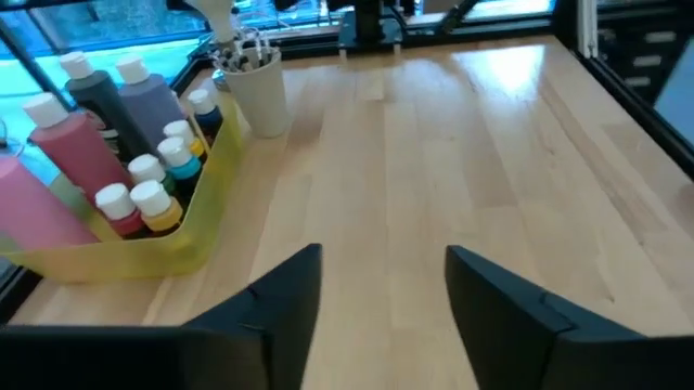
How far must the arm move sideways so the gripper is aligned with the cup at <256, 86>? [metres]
left: 0.135
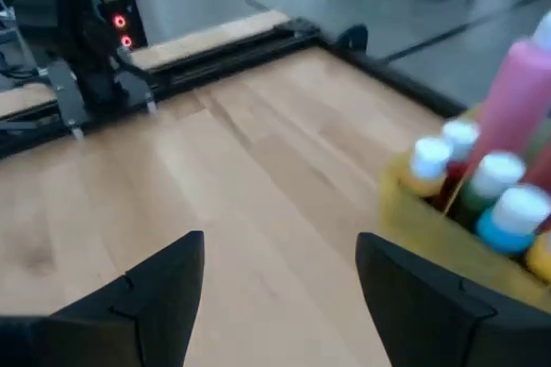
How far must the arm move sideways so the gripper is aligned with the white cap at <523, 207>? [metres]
right: 0.165
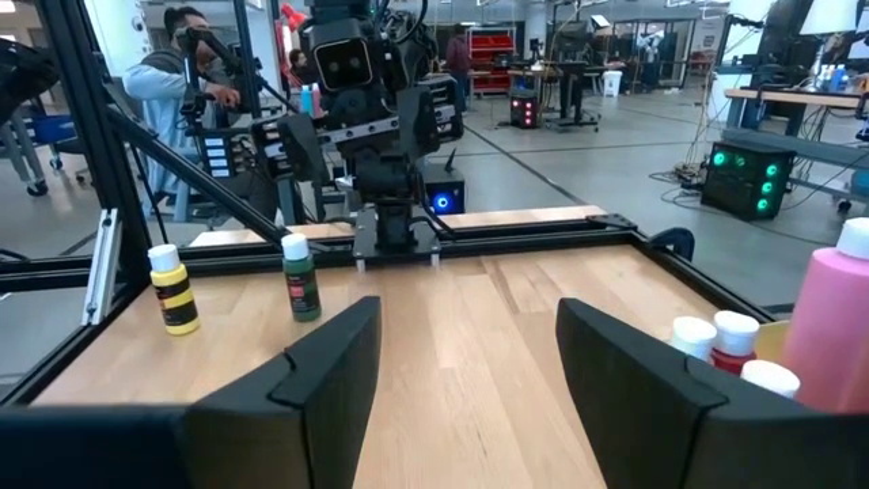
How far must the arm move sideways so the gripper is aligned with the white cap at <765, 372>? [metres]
right: 0.186
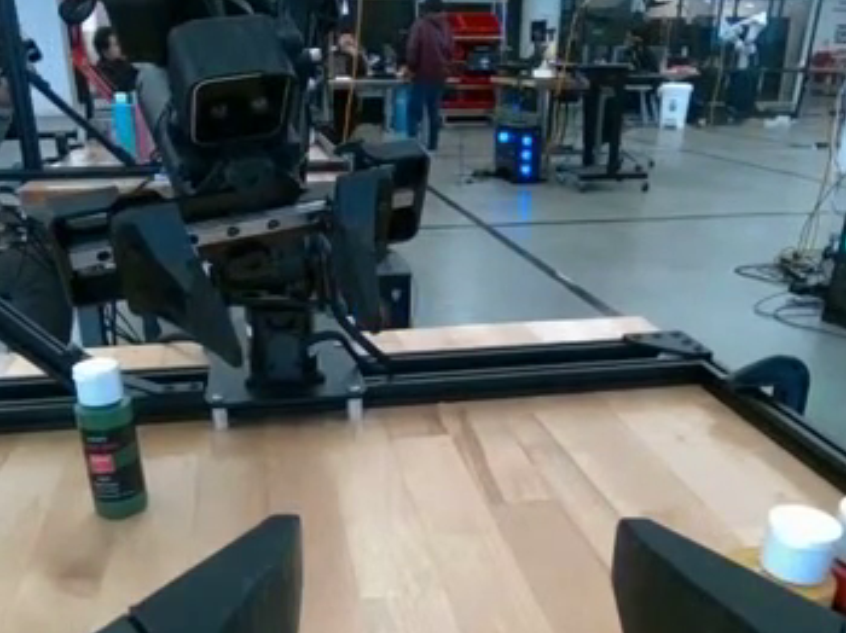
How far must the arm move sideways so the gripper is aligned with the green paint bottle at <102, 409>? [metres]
left: 0.186
